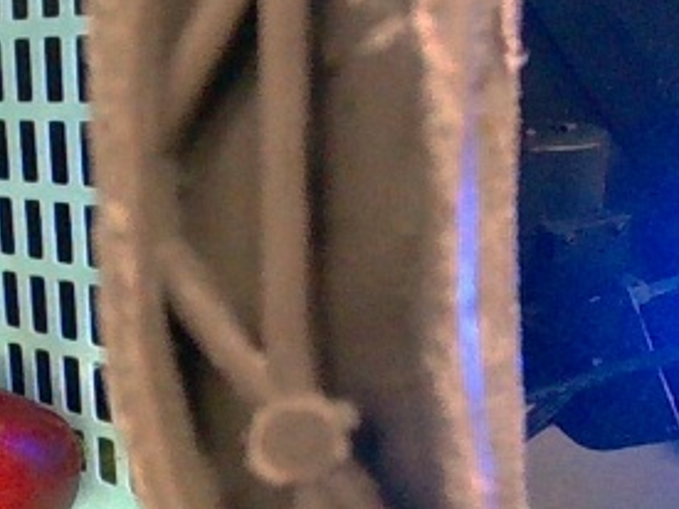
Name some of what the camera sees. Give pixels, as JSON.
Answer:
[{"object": "handles", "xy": [307, 300]}]

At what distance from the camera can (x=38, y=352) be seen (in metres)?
0.33

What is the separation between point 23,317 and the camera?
12.84 inches

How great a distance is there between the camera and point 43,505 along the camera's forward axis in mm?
301

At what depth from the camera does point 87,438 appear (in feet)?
1.06

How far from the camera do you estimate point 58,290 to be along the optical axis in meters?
0.31

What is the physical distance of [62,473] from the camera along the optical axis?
0.31 metres
